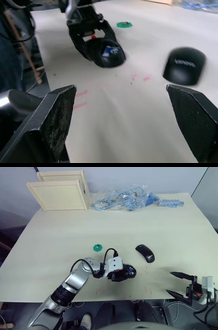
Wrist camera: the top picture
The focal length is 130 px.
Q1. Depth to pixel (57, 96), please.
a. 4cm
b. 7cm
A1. b

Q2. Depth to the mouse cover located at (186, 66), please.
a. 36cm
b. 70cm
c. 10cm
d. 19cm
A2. d

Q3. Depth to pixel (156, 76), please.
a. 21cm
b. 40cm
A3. a

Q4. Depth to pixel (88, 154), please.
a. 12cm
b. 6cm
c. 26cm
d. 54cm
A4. a

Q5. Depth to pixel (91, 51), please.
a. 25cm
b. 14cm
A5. a

